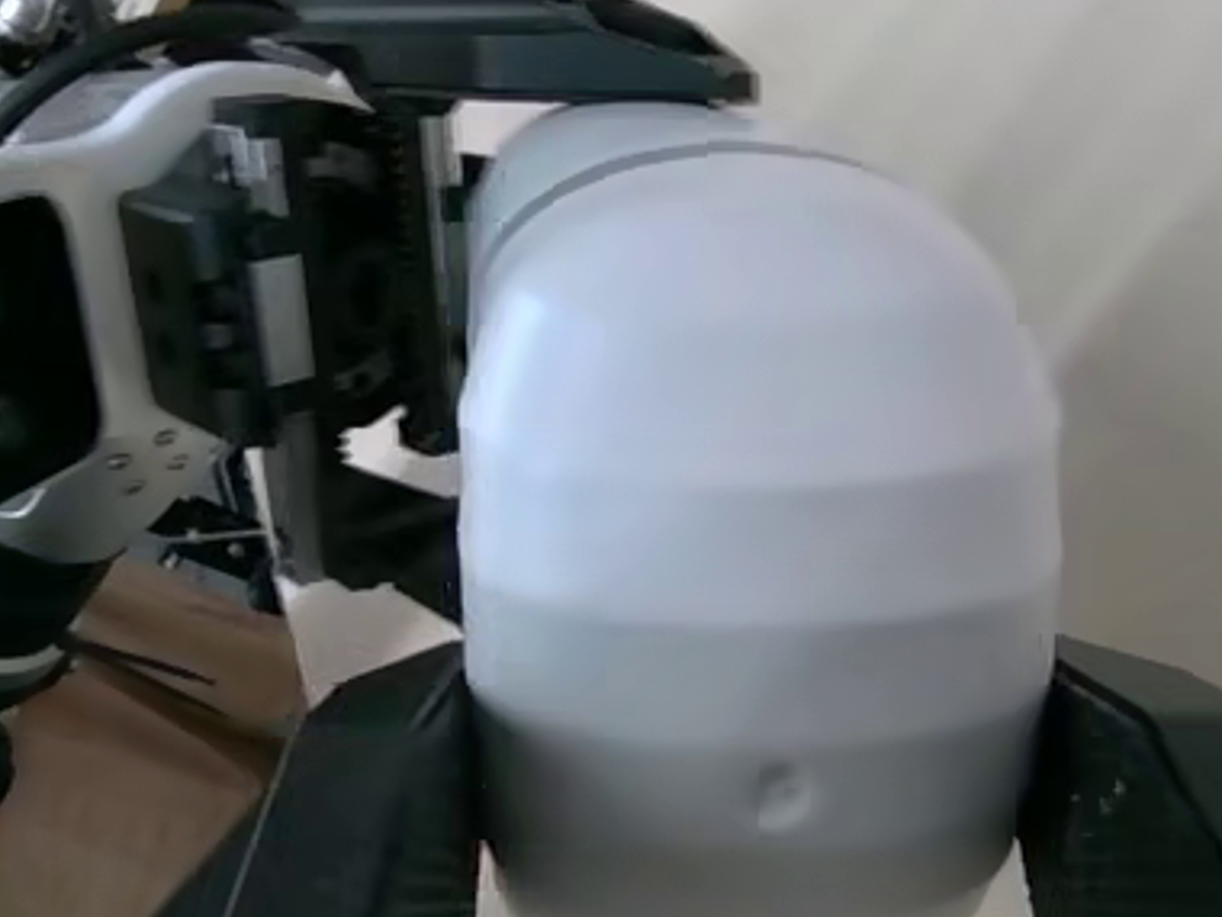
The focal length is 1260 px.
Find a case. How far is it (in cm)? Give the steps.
Pixel: (763, 619)
Edges: (464, 553), (1059, 553)
Size in the image = 1059 − 464 = 595 px
True size ≈ 4.0 cm
Distance from the camera = focal length × true size ÷ size in the image = 1260 × 4.0 ÷ 595 = 8.5 cm
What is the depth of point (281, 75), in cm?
18.9
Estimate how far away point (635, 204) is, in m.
0.088
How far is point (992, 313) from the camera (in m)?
0.085
